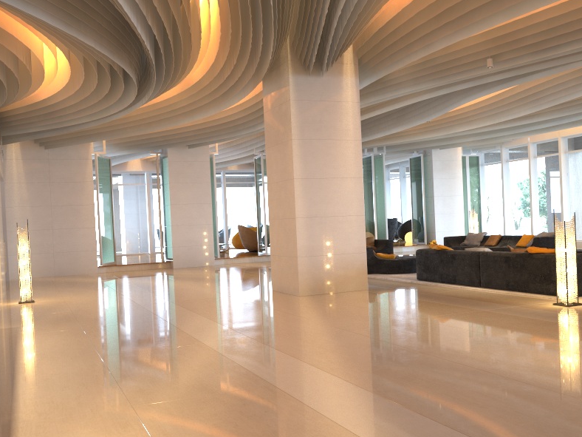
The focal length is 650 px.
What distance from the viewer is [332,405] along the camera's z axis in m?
4.14

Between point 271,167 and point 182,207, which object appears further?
point 182,207

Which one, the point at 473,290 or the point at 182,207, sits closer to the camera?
the point at 473,290

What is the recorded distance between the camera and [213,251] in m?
19.8

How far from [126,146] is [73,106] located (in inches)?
243

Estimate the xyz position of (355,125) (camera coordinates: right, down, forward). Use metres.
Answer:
(1.07, -1.54, 10.86)

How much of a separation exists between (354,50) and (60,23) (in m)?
4.86

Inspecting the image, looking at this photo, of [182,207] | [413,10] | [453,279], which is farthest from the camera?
[182,207]

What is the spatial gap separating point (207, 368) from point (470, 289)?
5.94 m

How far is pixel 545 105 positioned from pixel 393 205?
15.9m

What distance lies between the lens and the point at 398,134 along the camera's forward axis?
19841 millimetres

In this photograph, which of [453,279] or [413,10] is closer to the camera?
[413,10]

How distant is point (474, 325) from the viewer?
6854 mm

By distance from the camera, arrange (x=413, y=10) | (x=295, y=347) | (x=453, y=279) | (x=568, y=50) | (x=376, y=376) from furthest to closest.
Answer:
(x=453, y=279) > (x=568, y=50) > (x=413, y=10) > (x=295, y=347) > (x=376, y=376)

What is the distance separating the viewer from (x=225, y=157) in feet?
77.5

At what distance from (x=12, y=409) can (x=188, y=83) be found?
30.7ft

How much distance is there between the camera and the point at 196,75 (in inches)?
491

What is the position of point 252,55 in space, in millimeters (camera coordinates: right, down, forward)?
(-616, -2606, 10564)

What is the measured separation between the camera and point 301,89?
10519 millimetres

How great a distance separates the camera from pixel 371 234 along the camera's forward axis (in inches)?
890

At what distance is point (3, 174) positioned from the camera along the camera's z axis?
56.3 ft

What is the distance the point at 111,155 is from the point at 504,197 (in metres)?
13.4

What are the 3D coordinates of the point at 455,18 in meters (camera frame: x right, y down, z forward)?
(2.08, -2.53, 8.28)
